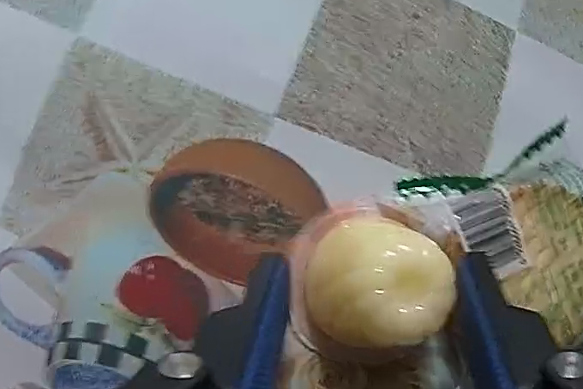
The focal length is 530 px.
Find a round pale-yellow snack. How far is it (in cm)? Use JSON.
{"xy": [377, 283], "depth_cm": 11.5}
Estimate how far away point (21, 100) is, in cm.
13.1
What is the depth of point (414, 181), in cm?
14.9
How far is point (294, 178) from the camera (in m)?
0.149
